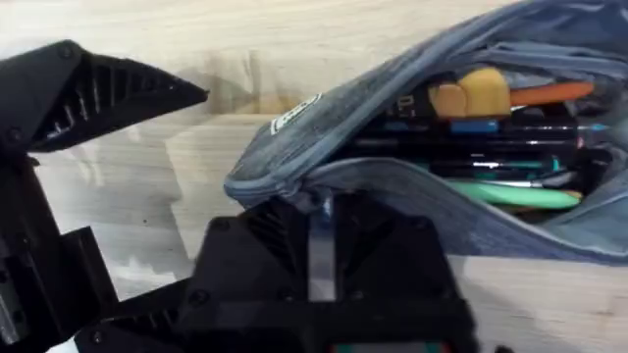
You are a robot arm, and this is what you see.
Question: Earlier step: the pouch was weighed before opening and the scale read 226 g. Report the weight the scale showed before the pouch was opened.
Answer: The scale showed 226 g.

Question: Guess how far the green pen at [520, 196] is from the lens. Give it in cm. Format: JSON
Answer: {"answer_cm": 20.2}

Question: In this picture, how far from the camera is the spot at pixel [372, 331] (cm)? Format: JSON
Answer: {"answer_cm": 9.6}

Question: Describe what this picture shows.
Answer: Black robotic gripper parts are next to an unzipped blue-grey fabric pouch filled with pens and other stationery on a light wooden surface.

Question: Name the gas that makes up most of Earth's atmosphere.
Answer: Nitrogen

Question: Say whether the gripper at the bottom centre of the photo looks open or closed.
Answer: The gripper at the bottom centre looks closed, with its fingers together at the edge of the fabric.

Question: I'd like the distance from the camera to the spot at pixel [96, 91]. Give it in cm. Format: JSON
Answer: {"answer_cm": 18.1}

